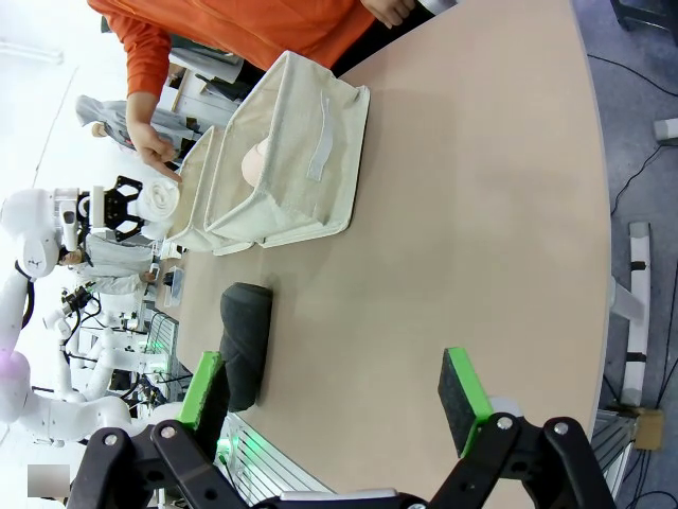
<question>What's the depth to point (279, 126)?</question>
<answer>roughly 423 mm</answer>
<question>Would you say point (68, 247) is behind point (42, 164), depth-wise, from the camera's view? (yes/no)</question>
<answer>no</answer>
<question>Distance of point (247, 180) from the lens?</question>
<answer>roughly 660 mm</answer>
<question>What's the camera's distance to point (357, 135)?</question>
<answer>roughly 494 mm</answer>
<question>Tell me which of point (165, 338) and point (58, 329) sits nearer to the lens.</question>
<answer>point (58, 329)</answer>
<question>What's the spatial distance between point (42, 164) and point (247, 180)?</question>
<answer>roughly 5437 mm</answer>
